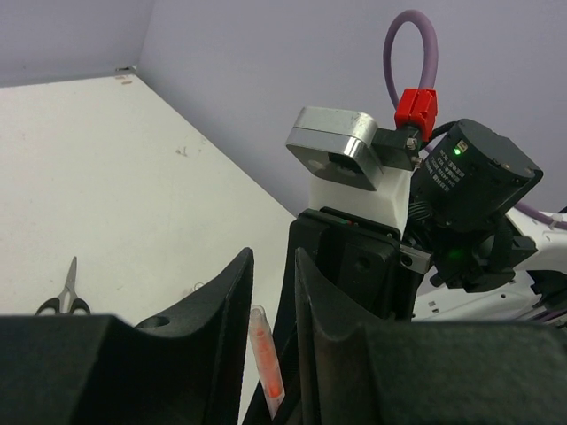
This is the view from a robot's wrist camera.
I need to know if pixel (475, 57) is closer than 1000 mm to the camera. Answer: yes
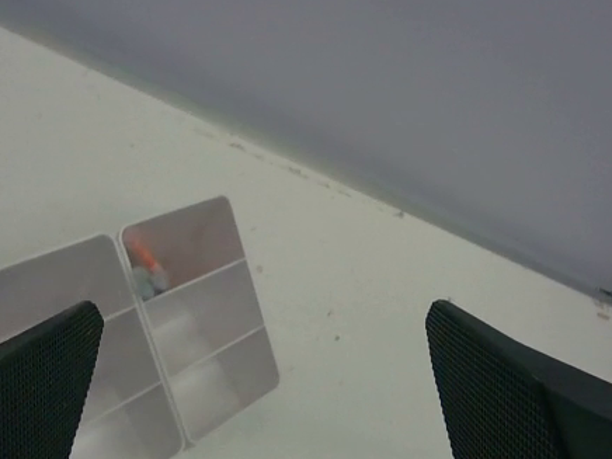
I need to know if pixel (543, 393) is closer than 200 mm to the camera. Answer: yes
